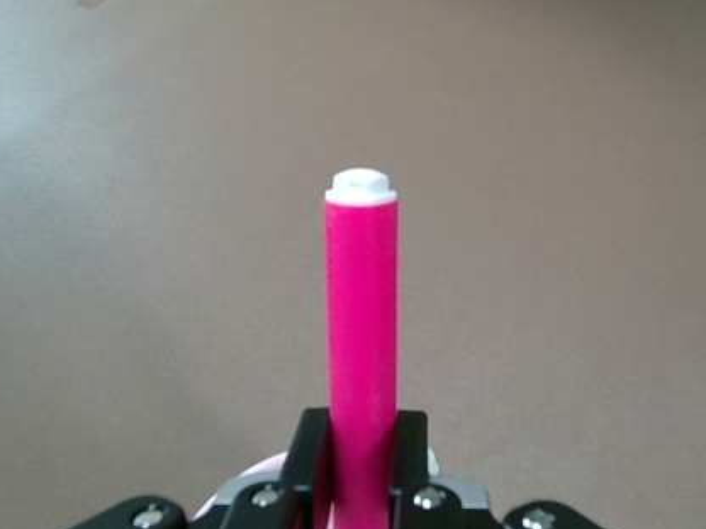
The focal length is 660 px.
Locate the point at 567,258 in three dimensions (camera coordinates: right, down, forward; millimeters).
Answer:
(108, -3, 324)

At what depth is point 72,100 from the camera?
18.82 inches

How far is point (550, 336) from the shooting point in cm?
30.3

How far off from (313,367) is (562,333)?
0.12m

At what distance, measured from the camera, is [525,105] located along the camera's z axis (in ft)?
1.27

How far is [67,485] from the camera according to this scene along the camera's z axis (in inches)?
12.32

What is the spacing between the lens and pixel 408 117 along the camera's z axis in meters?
0.40

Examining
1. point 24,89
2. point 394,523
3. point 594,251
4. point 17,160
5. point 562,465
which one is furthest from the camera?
point 24,89

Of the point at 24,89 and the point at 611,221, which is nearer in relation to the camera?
the point at 611,221

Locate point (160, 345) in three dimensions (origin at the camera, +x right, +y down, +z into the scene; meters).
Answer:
(-0.097, 0.040, 0.346)

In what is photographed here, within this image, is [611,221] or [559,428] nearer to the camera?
[559,428]

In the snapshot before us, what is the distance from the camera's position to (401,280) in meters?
0.34

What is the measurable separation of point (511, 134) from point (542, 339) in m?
0.14

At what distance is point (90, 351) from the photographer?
35.2 cm

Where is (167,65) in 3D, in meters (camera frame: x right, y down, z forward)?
(-0.135, -0.146, 0.481)

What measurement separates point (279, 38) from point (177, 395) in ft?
0.90

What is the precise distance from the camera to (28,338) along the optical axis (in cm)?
36.5

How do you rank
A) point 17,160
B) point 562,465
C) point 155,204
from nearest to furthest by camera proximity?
point 562,465, point 155,204, point 17,160

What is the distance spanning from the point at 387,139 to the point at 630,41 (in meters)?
0.17

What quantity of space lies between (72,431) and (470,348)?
0.19 metres

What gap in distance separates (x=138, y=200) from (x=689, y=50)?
356mm

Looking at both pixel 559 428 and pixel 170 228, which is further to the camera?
pixel 170 228

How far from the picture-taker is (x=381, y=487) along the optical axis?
0.488ft
